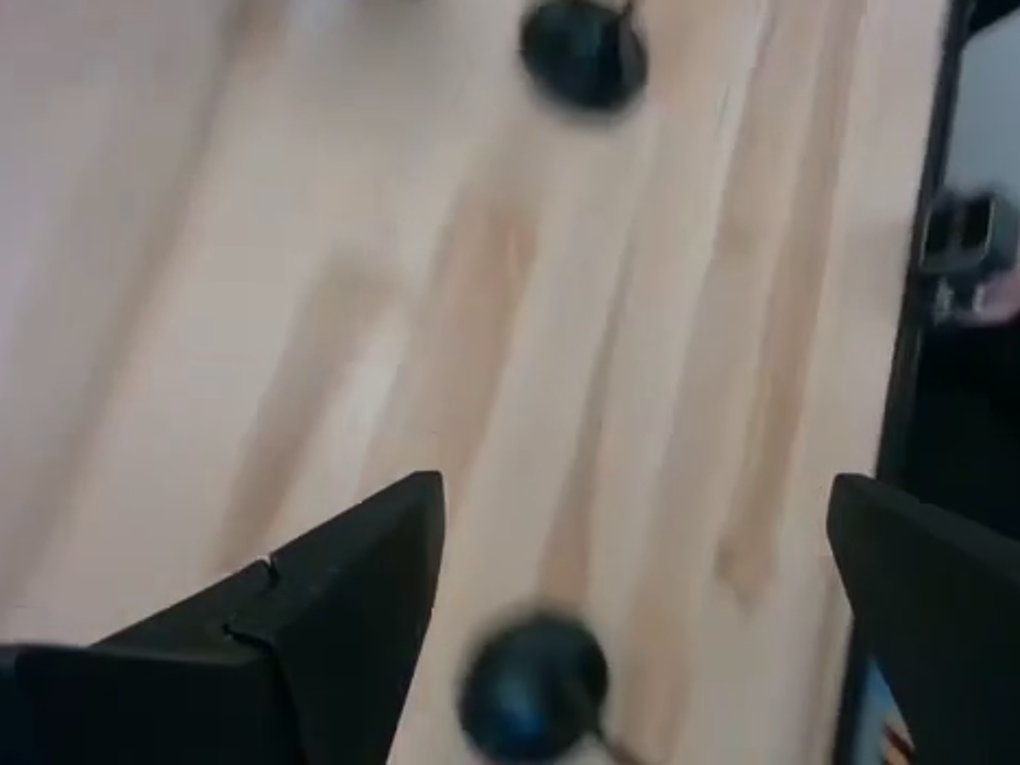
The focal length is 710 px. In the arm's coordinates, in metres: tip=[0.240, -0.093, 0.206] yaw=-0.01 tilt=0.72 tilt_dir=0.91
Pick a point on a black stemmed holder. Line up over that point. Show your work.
Black stemmed holder: pixel (535, 687)
Spot straight below the gripper: (368, 518)
Error right in the image ≈ 0.074 m
Error up in the image ≈ -0.072 m
Image right, in the arm's axes = (cos(yaw), sin(yaw)) = (cos(-0.01), sin(-0.01)) = (1.000, -0.010)
Image up, in the arm's axes = (-sin(yaw), cos(yaw)) = (0.010, 1.000)
Move = error right * image right + error up * image up = 0.074 * (1.000, -0.010) + (-0.072) * (0.010, 1.000) = (0.073, -0.073) m
New position = tip + move = (0.240, -0.093) + (0.073, -0.073) = (0.313, -0.166) m
Length of the move = sqrt(0.073^2 + (-0.073)^2) = 0.103 m
Lined up already (within 0.02 m)? 0.103 >= 0.02, so no
